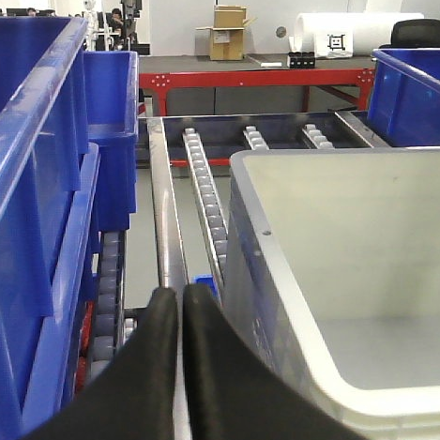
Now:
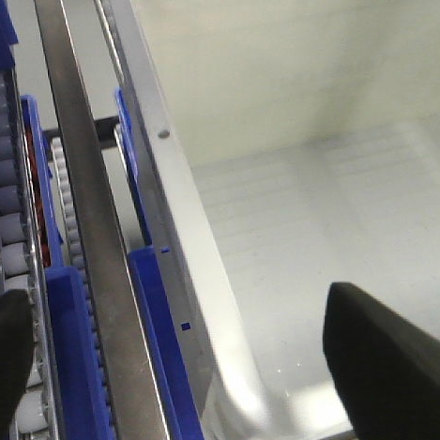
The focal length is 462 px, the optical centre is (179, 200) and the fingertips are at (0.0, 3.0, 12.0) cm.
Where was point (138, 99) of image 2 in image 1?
[248, 213]
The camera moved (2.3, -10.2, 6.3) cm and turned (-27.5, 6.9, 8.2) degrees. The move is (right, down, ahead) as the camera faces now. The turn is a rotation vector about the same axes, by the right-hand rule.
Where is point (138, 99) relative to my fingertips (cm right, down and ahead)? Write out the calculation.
In image 1: (248, 213)
Lens distortion: small
Corrected for the turn = (248, 213) rotated by (27.5, -6.9, -8.2) degrees = (180, -30)
Disparity in y = -30 − 99 = -129 px
Pixels from centre = -30 − 200 = -230 px
Depth = (focal length × move down − pixels from centre × move ahead) ÷ disparity = (462 × (-10.2) − (-230) × 6.3) ÷ (-129) = (-4712.4 − (-1449)) ÷ (-129) = -3263.4 ÷ (-129) = 25.3 cm
Right of the camera = (x − centre x) × depth ÷ focal length = (138 − 179) × 25.3 ÷ 462 = -2.2 cm
Down from the camera = (y − centre y) × depth ÷ focal length = (99 − 200) × 25.3 ÷ 462 = -5.5 cm
Offset = (right, down, depth) − fingertips = (-2.2, -5.5, 25.3) − (0.0, 3.0, 12.0) = (-2.2, -8.5, 13.3) cm
Between the fingers? no
